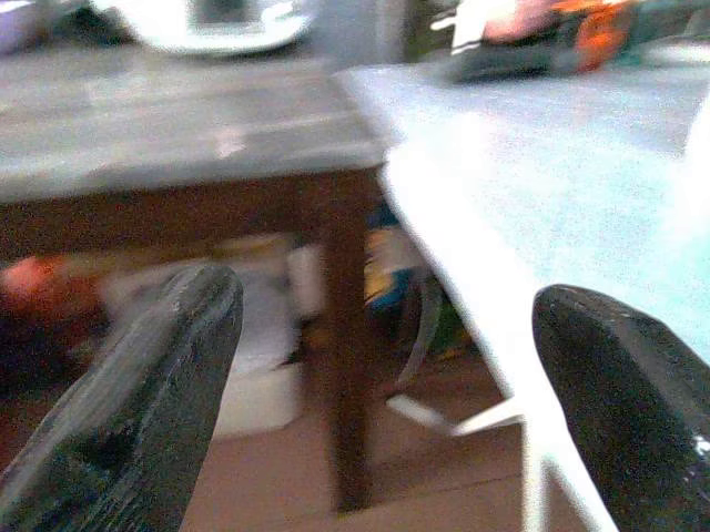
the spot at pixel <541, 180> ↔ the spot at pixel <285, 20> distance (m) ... 0.500
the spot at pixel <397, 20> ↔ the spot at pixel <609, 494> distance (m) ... 1.026
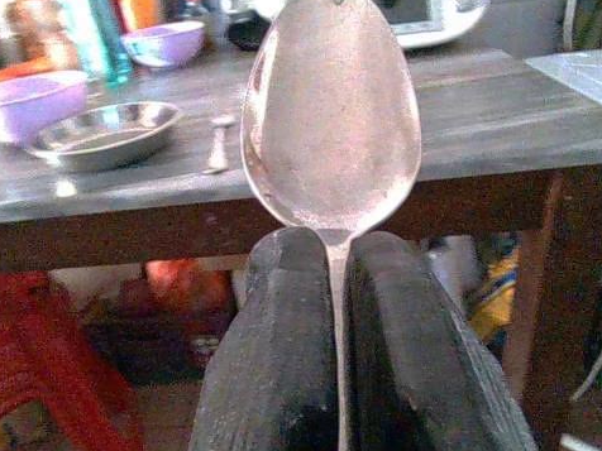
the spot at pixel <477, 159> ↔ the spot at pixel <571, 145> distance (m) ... 0.073
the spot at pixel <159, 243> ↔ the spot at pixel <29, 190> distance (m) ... 0.128
